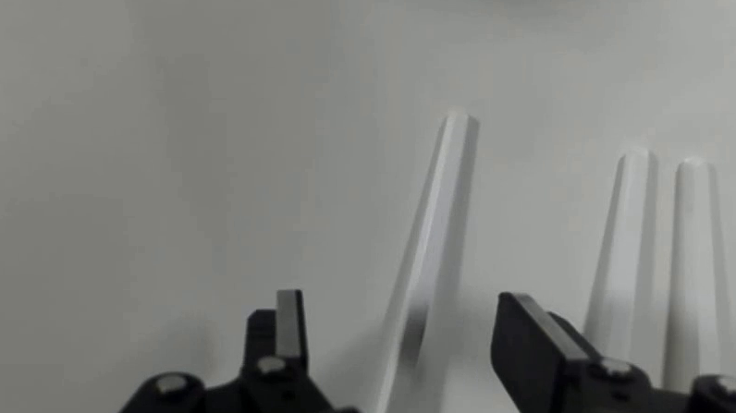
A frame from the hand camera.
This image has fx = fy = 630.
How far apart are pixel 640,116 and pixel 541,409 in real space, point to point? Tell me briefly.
Straight-line distance, pixel 640,116 to pixel 541,409: 3.8 in.

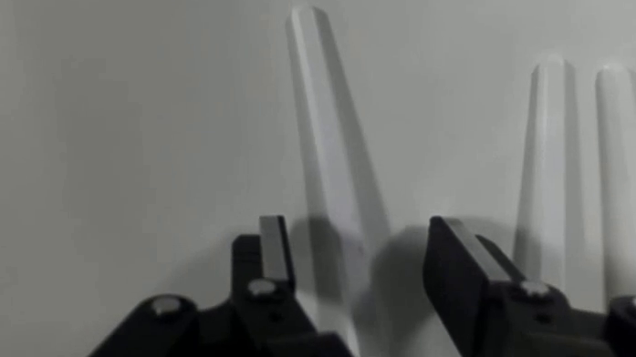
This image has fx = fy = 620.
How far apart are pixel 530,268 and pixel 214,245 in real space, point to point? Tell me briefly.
Straight-line distance, pixel 530,268 to pixel 214,245: 3.4 in.

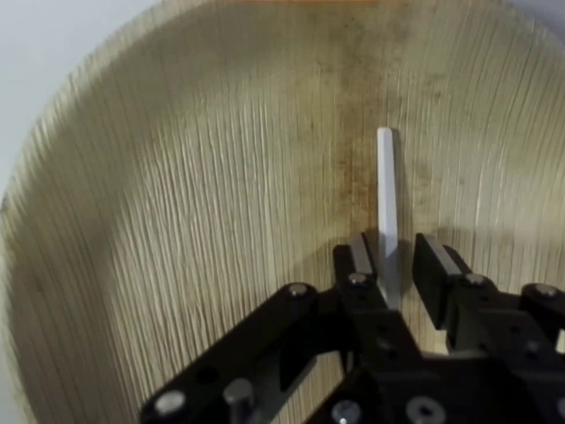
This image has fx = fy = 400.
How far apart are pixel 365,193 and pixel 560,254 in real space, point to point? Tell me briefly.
Straight-line distance, pixel 365,193 to pixel 560,254: 3.5 in.

